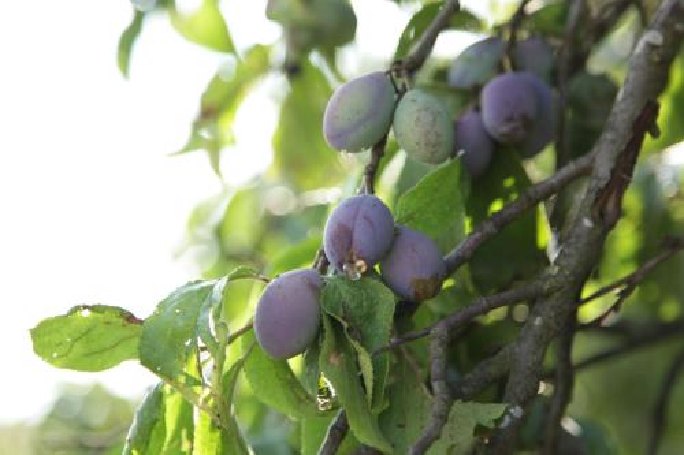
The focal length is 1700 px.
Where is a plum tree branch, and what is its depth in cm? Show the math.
Location: (516, 211)
Opposite edges: (445, 263), (593, 155)
Apparent size = √((593 − 445)² + (263 − 155)²) = 183 px
Actual size ≈ 8.9 cm
Distance = focal length × actual size ÷ apparent size = 1700 × 8.9 ÷ 183 = 82.7 cm
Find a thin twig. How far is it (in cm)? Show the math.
Location: (476, 310)
Opposite edges: (372, 353), (551, 280)
Apparent size = √((551 − 372)² + (353 − 280)²) = 193 px
Actual size ≈ 8.7 cm
Distance = focal length × actual size ÷ apparent size = 1700 × 8.7 ÷ 193 = 76.6 cm
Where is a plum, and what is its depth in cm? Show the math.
Location: (289, 313)
Opposite edges: (274, 357), (305, 269)
Apparent size = √((305 − 274)² + (357 − 269)²) = 93 px
Actual size ≈ 4.0 cm
Distance = focal length × actual size ÷ apparent size = 1700 × 4.0 ÷ 93 = 73.1 cm
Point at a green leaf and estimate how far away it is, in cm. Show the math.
Location: (513, 237)
Opposite edges: (502, 148), (505, 284)
Apparent size = √((505 − 502)² + (284 − 148)²) = 136 px
Actual size ≈ 7.4 cm
Distance = focal length × actual size ÷ apparent size = 1700 × 7.4 ÷ 136 = 92.5 cm
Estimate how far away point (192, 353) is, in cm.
74.9
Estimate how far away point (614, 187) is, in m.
0.837
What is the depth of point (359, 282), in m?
0.748
